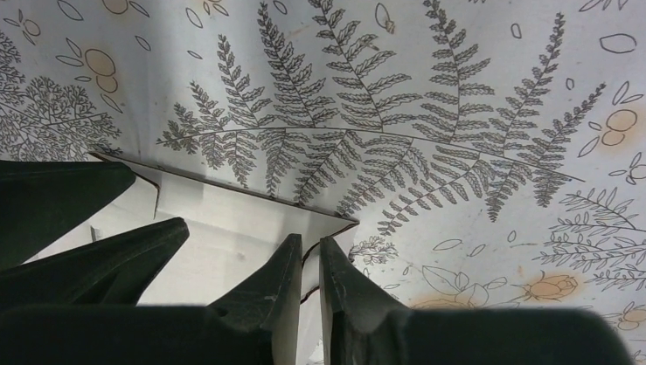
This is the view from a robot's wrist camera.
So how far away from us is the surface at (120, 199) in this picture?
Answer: about 173 mm
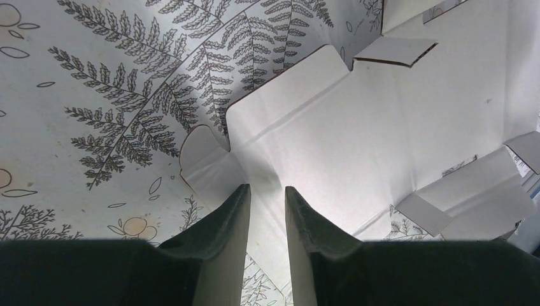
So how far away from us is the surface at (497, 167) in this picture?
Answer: about 226 mm
